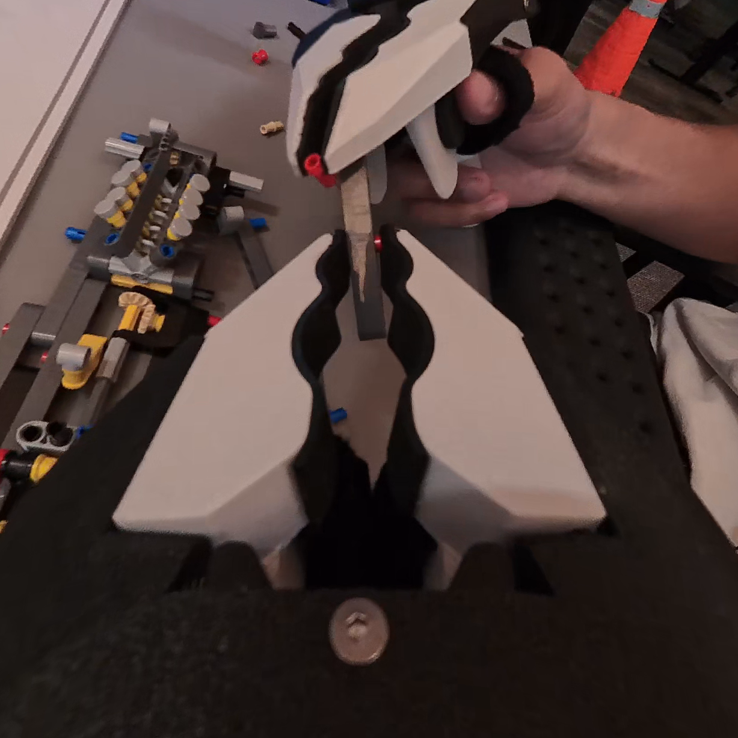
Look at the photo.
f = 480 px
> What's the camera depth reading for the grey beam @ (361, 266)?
13.6 centimeters
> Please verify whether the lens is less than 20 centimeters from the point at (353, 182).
yep
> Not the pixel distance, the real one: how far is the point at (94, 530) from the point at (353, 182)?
10.4 centimeters
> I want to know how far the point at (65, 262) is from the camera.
19.4 centimeters
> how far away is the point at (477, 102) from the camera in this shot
15.4 centimeters
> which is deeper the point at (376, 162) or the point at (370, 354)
the point at (370, 354)
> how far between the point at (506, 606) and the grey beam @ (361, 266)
9.8 centimeters
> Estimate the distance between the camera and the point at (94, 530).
6.7 centimeters
